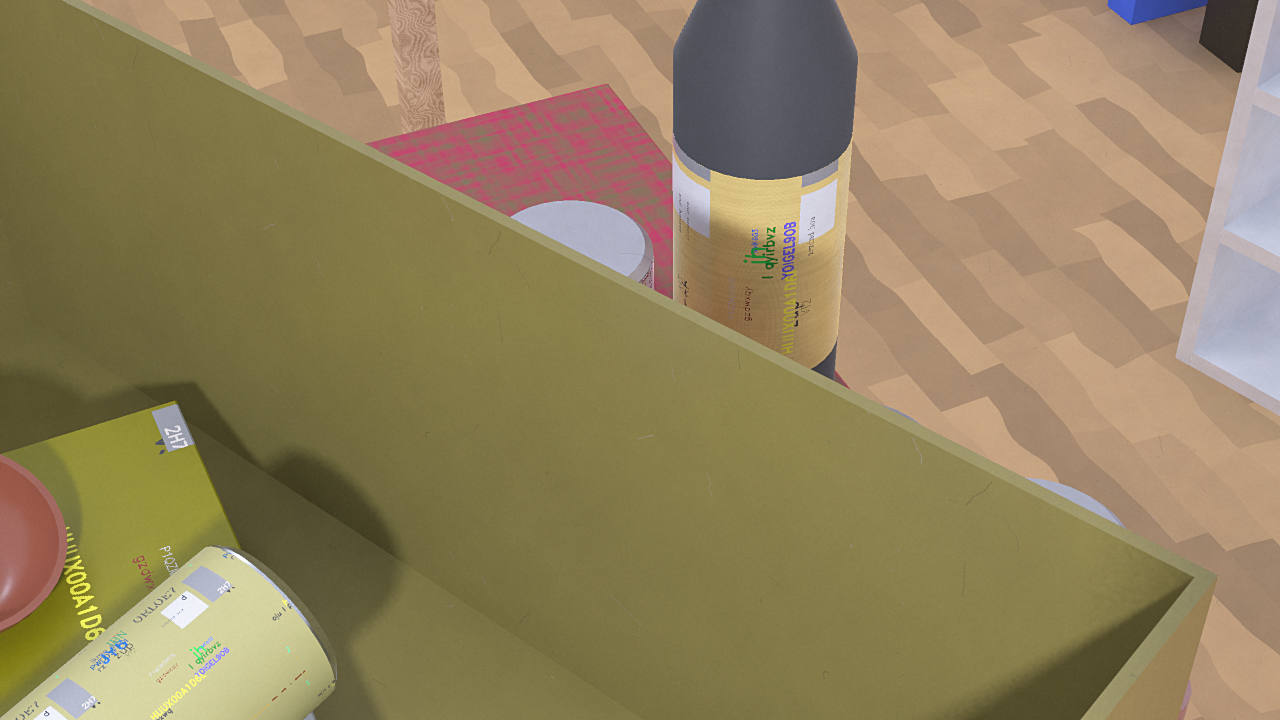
| point (x=686, y=429) depth from viewpoint (cm) | 61.0 |
| point (x=762, y=214) depth from viewpoint (cm) | 76.6 |
| point (x=172, y=157) depth from viewpoint (cm) | 74.2 |
| point (x=150, y=61) depth from viewpoint (cm) | 71.3 |
| point (x=717, y=647) depth from viewpoint (cm) | 66.8 |
| point (x=481, y=505) depth from viewpoint (cm) | 72.6 |
